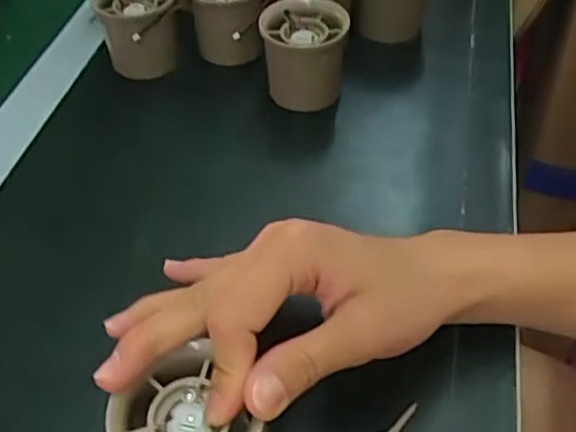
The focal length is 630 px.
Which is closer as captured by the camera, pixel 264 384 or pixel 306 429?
pixel 264 384

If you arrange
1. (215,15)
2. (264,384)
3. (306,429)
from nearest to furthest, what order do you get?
1. (264,384)
2. (306,429)
3. (215,15)

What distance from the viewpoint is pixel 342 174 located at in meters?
0.408

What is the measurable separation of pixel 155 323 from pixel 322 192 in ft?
0.648

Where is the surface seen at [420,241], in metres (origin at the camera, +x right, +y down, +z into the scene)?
(0.058, 0.011, 0.277)

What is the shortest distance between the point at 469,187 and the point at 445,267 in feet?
0.440

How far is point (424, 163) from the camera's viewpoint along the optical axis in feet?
1.284

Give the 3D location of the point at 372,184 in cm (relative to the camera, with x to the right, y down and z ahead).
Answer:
(5.3, -2.0, 39.9)

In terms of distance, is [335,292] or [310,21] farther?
[310,21]

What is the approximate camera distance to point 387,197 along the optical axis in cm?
39.6

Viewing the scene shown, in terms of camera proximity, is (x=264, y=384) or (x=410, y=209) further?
(x=410, y=209)

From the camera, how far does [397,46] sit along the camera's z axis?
46.0 centimetres

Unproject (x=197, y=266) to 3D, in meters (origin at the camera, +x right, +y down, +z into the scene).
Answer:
(-0.044, 0.025, 0.310)

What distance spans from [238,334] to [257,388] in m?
0.021

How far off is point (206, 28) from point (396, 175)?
0.548 ft

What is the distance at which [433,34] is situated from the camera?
0.494 meters

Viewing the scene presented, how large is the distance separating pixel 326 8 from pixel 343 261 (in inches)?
9.04

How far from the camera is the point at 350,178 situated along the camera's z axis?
40.6 cm

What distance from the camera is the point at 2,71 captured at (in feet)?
1.901

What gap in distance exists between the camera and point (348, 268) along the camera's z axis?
23.9cm

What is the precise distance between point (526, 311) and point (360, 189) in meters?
0.149

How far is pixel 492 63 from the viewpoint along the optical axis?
448mm

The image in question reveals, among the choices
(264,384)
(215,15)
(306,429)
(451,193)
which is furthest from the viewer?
(215,15)
